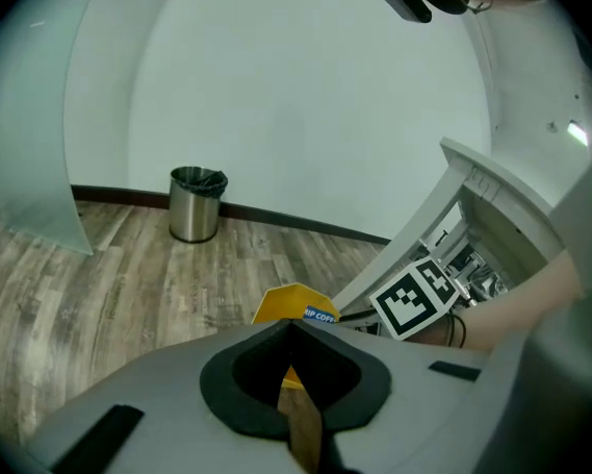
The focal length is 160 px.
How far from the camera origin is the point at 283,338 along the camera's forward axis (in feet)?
0.29

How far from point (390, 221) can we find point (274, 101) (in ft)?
5.26

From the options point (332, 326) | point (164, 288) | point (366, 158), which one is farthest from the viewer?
point (366, 158)

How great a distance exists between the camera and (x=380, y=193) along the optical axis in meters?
1.27

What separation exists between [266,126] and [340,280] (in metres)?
0.97

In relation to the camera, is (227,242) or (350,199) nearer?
(227,242)

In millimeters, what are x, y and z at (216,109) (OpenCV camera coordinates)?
(-353, -584, 555)

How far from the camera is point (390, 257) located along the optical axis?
0.38m

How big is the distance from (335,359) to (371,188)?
1370 mm

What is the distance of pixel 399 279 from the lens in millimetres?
173

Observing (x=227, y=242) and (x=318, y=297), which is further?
(x=227, y=242)

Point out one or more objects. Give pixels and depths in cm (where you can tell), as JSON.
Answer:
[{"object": "can", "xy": [280, 301], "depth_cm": 38.0}, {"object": "packet", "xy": [319, 315]}, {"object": "frosted glass partition", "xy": [29, 132]}]

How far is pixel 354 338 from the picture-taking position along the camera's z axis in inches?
2.94

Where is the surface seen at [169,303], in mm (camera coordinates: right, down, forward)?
(-434, 228, 420)

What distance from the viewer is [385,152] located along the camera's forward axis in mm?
1011

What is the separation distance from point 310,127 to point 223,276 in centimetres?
87.1

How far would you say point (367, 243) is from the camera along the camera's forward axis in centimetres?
168.1

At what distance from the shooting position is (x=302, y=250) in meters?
1.02
